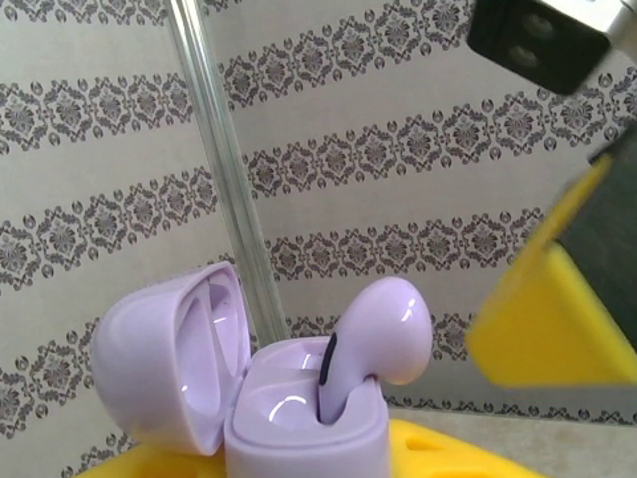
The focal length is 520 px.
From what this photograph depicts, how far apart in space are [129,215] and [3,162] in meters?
0.16

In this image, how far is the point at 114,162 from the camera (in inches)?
25.36

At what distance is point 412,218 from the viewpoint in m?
0.69

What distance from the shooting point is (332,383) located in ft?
0.22

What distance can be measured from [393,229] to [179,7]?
429 millimetres

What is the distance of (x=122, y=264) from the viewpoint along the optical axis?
63.9 centimetres

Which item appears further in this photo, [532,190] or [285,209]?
[285,209]

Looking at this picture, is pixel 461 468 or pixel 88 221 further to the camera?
pixel 88 221

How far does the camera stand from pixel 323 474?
0.06 m

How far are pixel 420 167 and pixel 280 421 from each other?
2.052 ft

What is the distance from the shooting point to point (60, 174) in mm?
582

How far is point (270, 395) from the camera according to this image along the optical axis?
2.67 inches

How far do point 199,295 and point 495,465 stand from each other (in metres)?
0.05

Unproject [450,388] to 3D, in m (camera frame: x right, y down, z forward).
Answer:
(0.187, 0.212, 0.736)

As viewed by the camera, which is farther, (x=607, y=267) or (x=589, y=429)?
(x=589, y=429)

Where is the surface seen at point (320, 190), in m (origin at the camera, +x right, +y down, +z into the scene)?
(0.003, -0.068, 0.743)

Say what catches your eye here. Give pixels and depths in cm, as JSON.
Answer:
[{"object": "purple earbud", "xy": [378, 332], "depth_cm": 6.8}, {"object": "purple case", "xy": [296, 448], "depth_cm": 5.5}, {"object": "lid", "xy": [170, 353], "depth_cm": 6.0}]

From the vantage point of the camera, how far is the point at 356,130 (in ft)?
2.26
